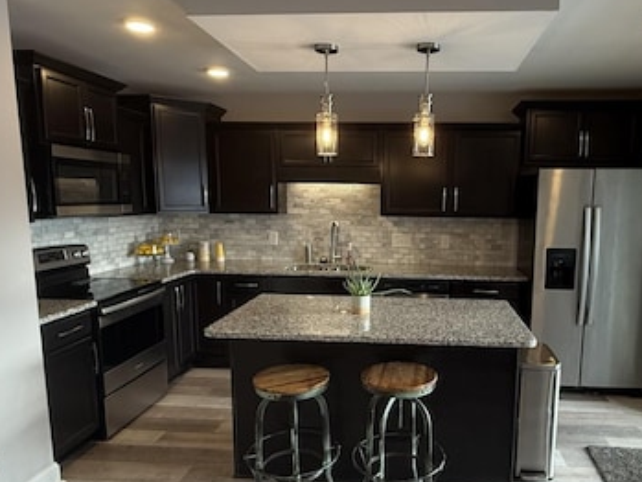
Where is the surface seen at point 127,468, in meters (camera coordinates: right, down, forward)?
(-1.09, 1.33, 2.95)

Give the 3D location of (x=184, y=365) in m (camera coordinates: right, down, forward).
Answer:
(-1.16, 1.12, 4.51)

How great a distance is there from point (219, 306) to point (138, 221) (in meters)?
1.17

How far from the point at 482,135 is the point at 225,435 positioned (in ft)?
10.4

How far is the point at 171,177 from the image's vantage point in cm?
454

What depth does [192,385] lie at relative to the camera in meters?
4.22

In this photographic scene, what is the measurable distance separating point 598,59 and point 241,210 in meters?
3.19

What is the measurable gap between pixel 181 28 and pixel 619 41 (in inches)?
98.1

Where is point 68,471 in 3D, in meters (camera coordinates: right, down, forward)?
(-1.40, 1.33, 2.96)

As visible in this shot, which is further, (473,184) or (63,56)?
(473,184)

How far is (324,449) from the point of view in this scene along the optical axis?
8.18 feet

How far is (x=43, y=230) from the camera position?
3780 millimetres

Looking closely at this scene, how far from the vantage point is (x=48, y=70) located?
3227 millimetres

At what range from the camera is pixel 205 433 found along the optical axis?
3343mm

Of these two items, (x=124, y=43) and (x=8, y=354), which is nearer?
(x=8, y=354)

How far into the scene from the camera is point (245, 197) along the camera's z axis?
4752mm

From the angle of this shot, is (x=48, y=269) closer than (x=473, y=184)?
Yes

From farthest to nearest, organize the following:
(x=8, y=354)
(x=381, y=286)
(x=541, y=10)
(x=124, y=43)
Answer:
(x=381, y=286), (x=124, y=43), (x=8, y=354), (x=541, y=10)

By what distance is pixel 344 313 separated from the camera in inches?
109

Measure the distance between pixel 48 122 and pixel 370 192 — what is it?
103 inches

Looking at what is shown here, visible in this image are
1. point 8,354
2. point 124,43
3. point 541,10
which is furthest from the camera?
point 124,43

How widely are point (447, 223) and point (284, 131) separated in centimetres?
175

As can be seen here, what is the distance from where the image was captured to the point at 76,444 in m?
3.09
